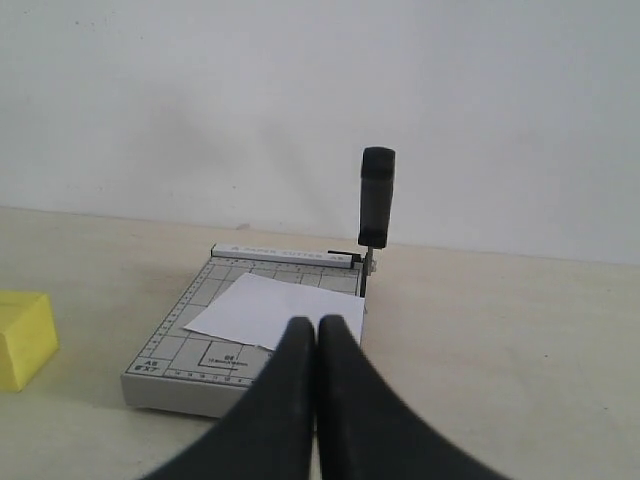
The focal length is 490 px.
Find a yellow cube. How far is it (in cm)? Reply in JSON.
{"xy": [27, 327], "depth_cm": 42.7}
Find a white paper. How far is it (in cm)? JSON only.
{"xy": [252, 314], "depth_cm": 46.8}
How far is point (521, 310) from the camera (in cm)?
55.6
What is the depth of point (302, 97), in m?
0.648
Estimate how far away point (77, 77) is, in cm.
69.2
